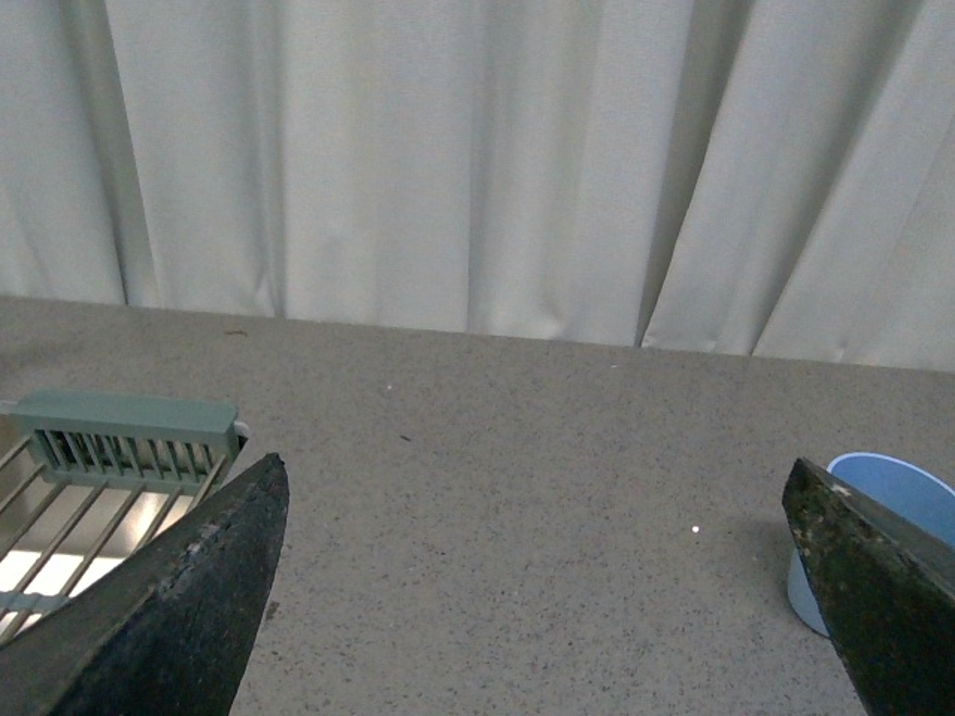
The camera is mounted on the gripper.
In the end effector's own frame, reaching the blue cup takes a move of 0.260 metres to the right, 0.178 metres down and 0.197 metres forward.
